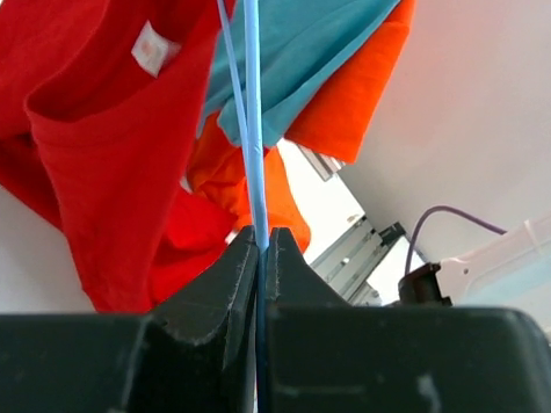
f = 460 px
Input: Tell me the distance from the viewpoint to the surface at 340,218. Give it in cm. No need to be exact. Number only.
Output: 77
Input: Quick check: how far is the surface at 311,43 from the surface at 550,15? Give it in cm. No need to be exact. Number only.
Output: 40
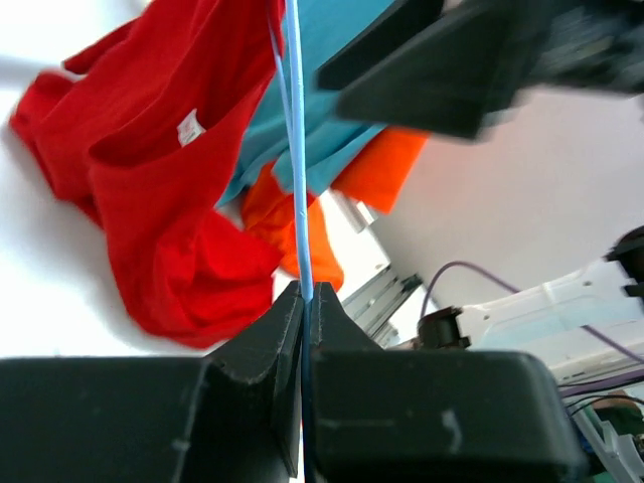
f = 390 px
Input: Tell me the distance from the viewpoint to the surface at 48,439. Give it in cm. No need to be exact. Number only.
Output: 3
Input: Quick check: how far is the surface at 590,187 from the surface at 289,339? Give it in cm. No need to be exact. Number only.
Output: 74
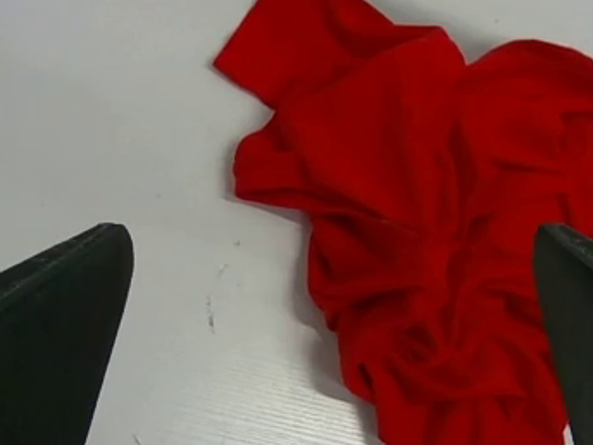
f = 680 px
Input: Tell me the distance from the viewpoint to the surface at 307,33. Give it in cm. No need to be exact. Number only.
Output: 53
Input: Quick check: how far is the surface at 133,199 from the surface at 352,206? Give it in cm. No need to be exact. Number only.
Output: 15
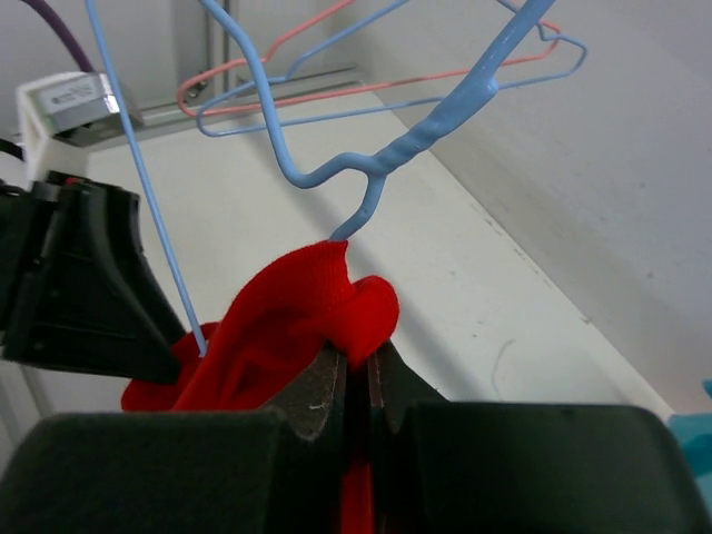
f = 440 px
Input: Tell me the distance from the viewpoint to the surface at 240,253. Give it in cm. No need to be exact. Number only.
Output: 61
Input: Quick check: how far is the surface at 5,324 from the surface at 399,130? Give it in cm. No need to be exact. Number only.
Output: 76
